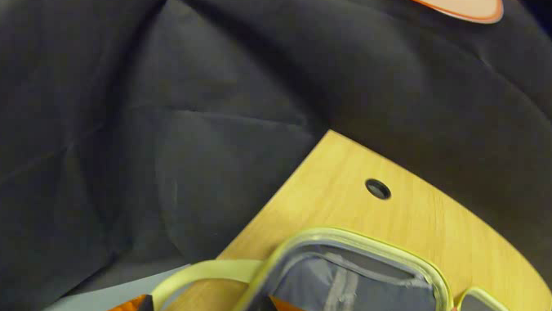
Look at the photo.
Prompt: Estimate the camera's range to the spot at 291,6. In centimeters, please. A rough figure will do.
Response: 43cm

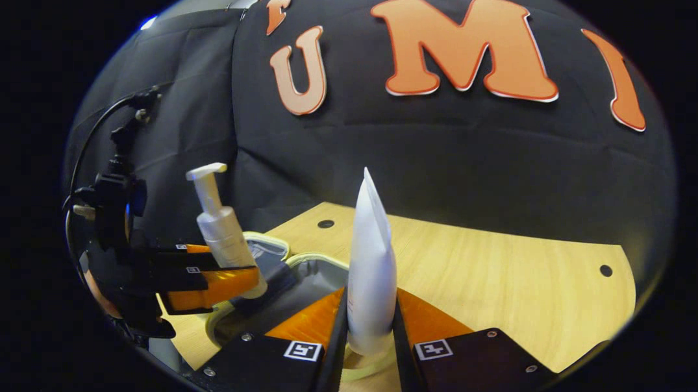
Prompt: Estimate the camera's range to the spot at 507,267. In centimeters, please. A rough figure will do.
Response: 34cm

